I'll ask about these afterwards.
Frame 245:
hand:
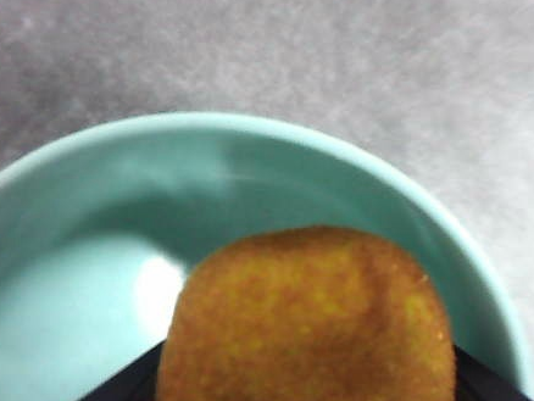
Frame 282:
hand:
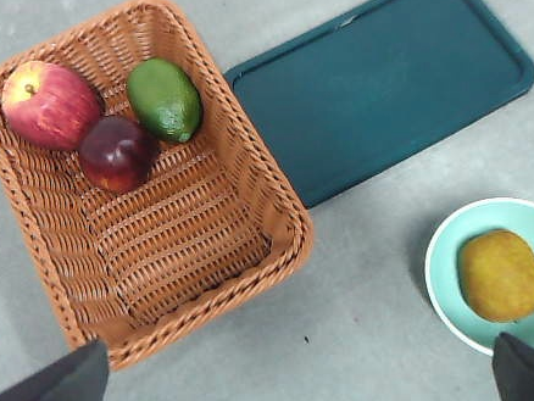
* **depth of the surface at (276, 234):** 44.9 centimeters.
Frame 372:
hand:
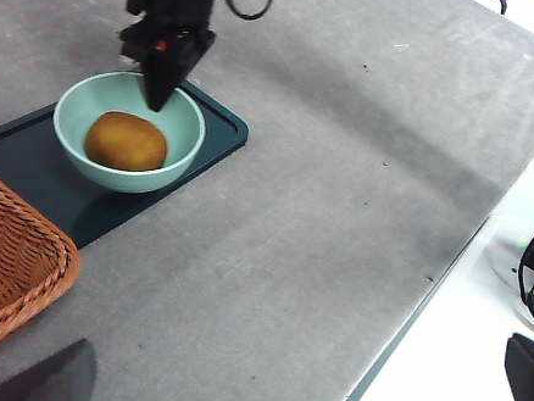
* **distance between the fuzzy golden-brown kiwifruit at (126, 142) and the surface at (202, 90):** 18.1 centimeters.
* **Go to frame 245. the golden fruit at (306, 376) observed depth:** 8.2 centimeters.
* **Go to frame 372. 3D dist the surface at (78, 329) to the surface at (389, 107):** 47.3 centimeters.
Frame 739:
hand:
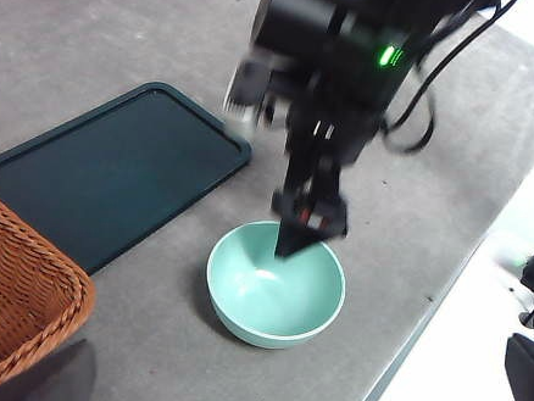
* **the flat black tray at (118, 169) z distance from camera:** 58.9 centimeters.
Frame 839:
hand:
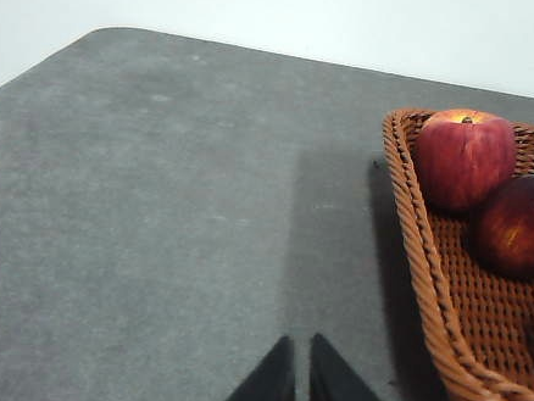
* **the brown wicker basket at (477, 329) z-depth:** 29.8 centimeters.
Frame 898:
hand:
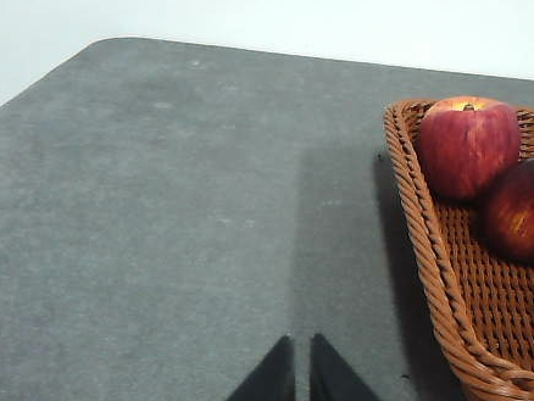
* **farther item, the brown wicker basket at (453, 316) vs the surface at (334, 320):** The surface at (334, 320).
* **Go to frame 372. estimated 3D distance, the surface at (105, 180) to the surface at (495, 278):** 39.0 centimeters.
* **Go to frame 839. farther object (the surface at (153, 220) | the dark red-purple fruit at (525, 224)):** The surface at (153, 220).
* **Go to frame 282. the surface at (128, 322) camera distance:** 45.6 centimeters.
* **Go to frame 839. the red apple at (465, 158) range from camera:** 36.0 centimeters.
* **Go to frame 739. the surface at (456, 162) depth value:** 70.8 centimeters.
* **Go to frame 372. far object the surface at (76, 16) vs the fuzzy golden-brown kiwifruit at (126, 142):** The surface at (76, 16).
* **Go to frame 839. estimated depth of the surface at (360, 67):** 72.0 centimeters.
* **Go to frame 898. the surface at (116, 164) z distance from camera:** 44.1 centimeters.
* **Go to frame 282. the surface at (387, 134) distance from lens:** 50.3 centimeters.
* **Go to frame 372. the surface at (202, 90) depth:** 67.6 centimeters.
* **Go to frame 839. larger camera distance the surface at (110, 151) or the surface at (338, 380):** The surface at (110, 151).
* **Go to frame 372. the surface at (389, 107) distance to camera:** 72.3 centimeters.
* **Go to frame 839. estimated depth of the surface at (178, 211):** 38.2 centimeters.
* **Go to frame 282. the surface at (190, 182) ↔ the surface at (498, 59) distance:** 31.2 centimeters.
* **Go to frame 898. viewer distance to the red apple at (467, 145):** 35.7 centimeters.
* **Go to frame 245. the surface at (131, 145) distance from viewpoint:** 10.8 centimeters.
